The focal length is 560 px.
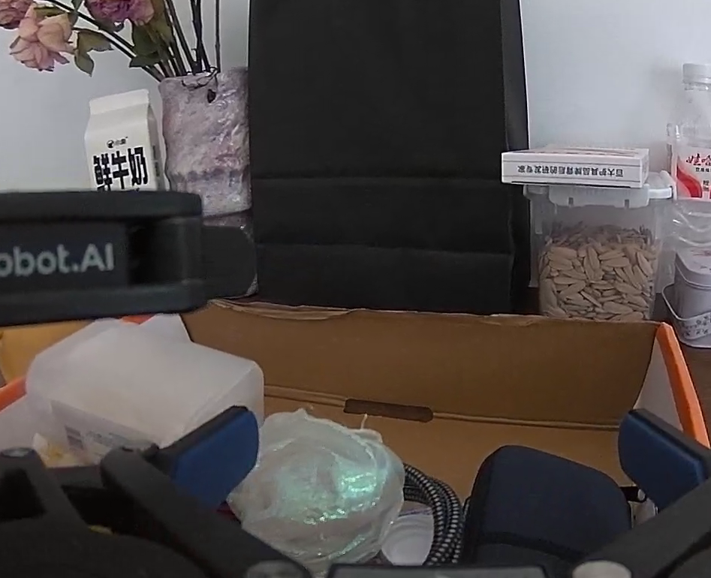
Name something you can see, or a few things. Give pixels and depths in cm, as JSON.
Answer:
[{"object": "cardboard box", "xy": [440, 362], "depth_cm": 32.1}]

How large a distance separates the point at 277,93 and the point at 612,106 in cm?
31.6

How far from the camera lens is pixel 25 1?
20.83 inches

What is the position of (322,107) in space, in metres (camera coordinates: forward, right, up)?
(0.482, -0.033, 0.161)

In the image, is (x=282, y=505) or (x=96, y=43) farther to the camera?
(x=96, y=43)

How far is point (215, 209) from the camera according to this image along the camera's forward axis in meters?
0.55

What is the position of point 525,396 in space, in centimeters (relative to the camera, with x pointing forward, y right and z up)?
(30.7, 9.7, -6.3)

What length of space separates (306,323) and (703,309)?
29.4cm

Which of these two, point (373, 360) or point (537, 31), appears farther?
point (537, 31)

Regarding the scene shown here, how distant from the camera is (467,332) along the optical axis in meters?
0.31

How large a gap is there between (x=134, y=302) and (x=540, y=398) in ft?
0.87

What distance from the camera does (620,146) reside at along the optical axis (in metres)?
0.47

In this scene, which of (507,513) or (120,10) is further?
(120,10)

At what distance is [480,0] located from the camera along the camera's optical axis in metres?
0.39

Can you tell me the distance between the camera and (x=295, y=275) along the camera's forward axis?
54.6 cm

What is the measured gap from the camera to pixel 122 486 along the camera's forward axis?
0.255 feet

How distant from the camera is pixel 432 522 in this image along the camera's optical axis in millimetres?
203

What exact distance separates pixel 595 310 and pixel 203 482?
0.39 meters
